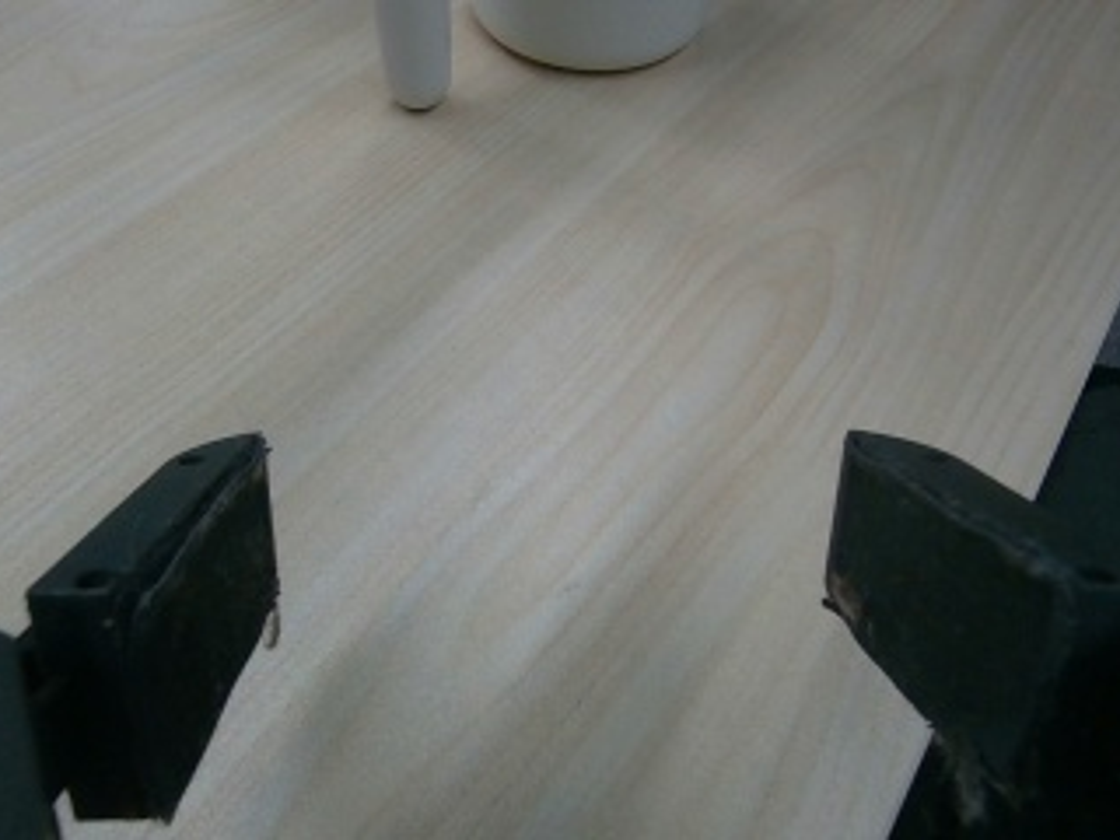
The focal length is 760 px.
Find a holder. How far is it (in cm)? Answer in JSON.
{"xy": [418, 50], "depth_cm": 18.5}
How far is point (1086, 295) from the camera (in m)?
0.171
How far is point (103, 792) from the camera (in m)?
0.068
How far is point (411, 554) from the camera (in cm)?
13.4
